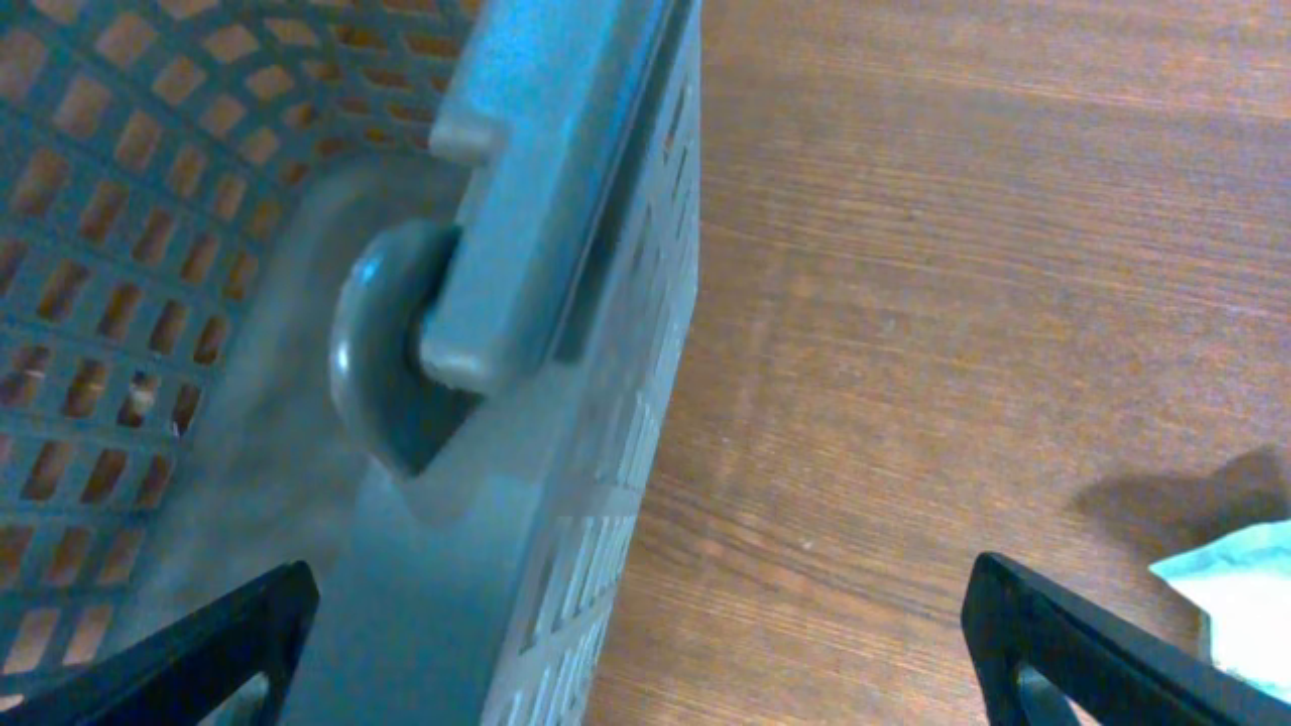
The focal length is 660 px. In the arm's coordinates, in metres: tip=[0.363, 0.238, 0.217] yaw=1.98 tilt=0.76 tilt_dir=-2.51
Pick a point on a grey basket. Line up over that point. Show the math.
Grey basket: pixel (249, 134)
Where the gripper would land: (744, 566)
Offset right in the picture ≈ -0.239 m
Offset up in the picture ≈ 0.208 m
Picture right, in the arm's axes = (cos(yaw), sin(yaw)) = (cos(1.98), sin(1.98)) = (-0.398, 0.917)
Picture up, in the arm's axes = (-sin(yaw), cos(yaw)) = (-0.917, -0.398)
Move = offset right * picture right + offset up * picture up = -0.239 * (-0.398, 0.917) + 0.208 * (-0.917, -0.398) = (-0.096, -0.302) m
Goal = tip + move = (0.363, 0.238) + (-0.096, -0.302) = (0.267, -0.064) m
Distance to move = sqrt((-0.096)^2 + (-0.302)^2) = 0.317 m
Lined up before moving (within 0.02 m)? 0.317 >= 0.02, so no
